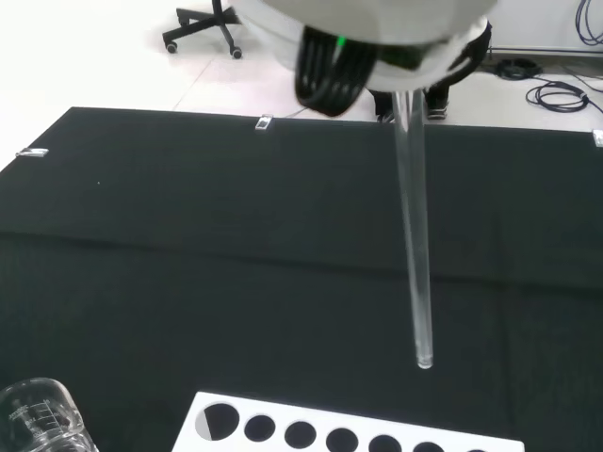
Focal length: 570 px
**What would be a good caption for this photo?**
A robot gripper holds a thin piece of clear glassware over a black-covered table.

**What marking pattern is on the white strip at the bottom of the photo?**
A row of dark round holes

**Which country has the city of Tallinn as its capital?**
Estonia

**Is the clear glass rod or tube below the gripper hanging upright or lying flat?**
It is hanging roughly upright, pointing down.

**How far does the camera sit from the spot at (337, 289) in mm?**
627 mm

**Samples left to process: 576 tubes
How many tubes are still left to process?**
576 tubes

